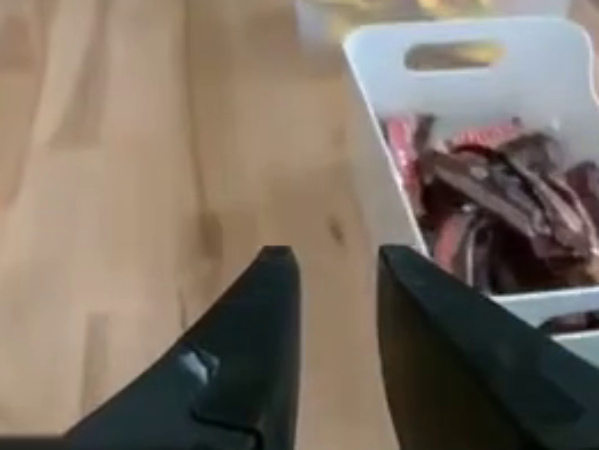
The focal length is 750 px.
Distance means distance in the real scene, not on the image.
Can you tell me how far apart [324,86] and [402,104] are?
8.5 centimetres

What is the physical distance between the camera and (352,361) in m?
0.344

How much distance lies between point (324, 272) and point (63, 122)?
201mm

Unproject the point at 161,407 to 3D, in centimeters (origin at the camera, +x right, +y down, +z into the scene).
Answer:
(-1.2, 1.5, 6.4)

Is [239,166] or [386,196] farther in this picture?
[239,166]

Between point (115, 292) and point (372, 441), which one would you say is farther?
point (115, 292)

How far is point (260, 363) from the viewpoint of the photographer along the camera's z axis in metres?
0.072

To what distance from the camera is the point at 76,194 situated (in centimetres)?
41.7

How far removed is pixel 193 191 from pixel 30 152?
106 millimetres

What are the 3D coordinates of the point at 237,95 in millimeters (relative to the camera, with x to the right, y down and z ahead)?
(-41, -86, 490)

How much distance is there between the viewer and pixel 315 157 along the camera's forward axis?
44.7 cm

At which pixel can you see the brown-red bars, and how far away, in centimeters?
(506,210), 32.8 centimeters

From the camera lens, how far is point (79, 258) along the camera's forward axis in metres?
0.382

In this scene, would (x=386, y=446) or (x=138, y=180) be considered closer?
(x=386, y=446)

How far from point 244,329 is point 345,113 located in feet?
1.348

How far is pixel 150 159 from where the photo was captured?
0.440 m

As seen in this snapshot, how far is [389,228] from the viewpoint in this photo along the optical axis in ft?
1.106

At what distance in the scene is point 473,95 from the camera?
43.6 cm
